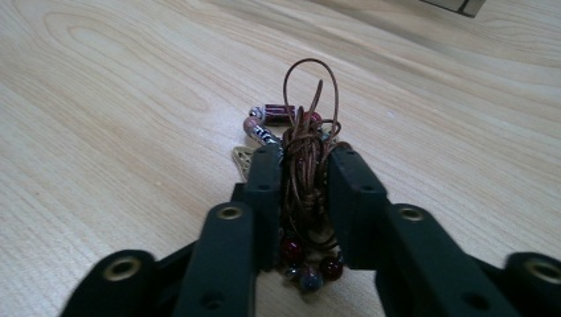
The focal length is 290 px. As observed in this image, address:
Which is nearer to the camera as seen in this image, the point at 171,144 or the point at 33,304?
the point at 33,304

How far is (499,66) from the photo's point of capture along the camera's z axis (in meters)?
0.158

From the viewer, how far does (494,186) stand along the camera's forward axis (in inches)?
4.72

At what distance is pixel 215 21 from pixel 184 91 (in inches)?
2.24

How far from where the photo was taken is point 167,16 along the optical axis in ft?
0.561

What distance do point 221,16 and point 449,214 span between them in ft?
0.524

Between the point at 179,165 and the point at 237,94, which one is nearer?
the point at 179,165

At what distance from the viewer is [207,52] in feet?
0.511

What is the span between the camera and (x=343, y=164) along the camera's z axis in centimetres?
8.2

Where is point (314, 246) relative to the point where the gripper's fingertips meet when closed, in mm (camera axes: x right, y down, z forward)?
(2, 21, -24)

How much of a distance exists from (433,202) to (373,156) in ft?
0.098

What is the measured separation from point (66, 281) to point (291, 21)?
0.165 metres

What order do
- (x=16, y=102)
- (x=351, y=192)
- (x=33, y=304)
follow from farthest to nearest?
(x=16, y=102), (x=33, y=304), (x=351, y=192)

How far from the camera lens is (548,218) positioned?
114 mm

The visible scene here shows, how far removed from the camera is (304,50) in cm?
15.9

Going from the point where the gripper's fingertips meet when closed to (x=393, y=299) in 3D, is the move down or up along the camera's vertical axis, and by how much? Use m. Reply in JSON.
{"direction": "down", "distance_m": 0.025}

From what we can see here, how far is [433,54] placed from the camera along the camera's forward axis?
0.161 m

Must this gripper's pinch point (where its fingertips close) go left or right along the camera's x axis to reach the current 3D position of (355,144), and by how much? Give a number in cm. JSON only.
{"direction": "right", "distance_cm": 2.5}

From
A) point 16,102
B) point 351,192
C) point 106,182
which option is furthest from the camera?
point 16,102

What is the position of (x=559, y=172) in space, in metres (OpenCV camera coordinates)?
(0.122, 0.006, 0.125)

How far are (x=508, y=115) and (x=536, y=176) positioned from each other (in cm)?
3.3

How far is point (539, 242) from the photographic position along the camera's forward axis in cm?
10.9

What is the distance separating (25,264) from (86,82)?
0.286ft

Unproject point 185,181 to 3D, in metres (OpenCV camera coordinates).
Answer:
(-0.038, 0.010, 0.116)

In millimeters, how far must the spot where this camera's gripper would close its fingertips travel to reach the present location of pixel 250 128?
31

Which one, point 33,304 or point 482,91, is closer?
point 33,304

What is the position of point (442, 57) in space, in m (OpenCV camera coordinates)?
(0.091, -0.057, 0.160)
